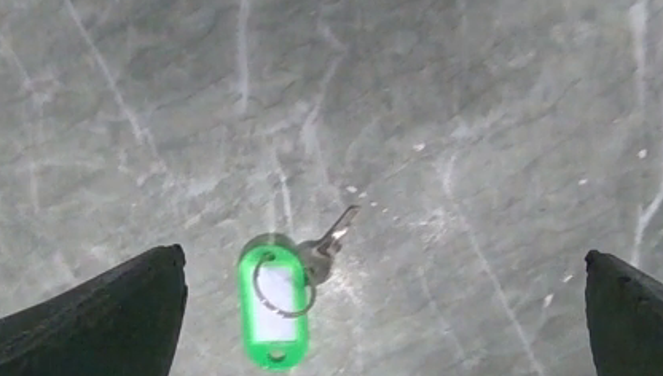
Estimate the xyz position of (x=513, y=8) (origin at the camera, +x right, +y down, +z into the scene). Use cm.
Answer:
(5.9, -5.8, 21.5)

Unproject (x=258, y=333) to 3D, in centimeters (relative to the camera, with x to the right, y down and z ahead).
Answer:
(-2.4, 5.1, 24.5)

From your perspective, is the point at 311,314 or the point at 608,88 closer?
the point at 608,88

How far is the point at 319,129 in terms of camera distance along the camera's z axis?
226 mm

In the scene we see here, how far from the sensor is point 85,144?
8.96 inches

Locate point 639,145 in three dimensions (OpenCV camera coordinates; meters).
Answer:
(0.107, -0.015, 0.229)

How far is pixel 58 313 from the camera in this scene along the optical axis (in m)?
0.11

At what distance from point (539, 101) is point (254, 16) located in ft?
0.32

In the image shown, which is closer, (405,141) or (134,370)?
(134,370)

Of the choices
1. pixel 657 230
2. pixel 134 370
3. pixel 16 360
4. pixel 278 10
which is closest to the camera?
pixel 16 360

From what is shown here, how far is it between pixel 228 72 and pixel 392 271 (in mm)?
87

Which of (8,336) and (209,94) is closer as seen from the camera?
(8,336)

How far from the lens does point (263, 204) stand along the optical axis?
23.4 cm

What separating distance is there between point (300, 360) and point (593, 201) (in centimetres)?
11.9

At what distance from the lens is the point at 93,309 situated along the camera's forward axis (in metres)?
0.11

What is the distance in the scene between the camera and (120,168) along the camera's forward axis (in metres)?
0.23

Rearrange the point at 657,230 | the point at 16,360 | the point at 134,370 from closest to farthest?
the point at 16,360 → the point at 134,370 → the point at 657,230

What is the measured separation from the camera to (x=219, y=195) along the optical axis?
233 mm

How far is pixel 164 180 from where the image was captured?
231mm

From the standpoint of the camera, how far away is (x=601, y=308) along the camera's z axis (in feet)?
0.43

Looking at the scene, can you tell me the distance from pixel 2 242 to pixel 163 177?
5.7 cm

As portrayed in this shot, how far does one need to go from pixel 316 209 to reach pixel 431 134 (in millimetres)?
46

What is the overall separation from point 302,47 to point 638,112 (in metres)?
0.12
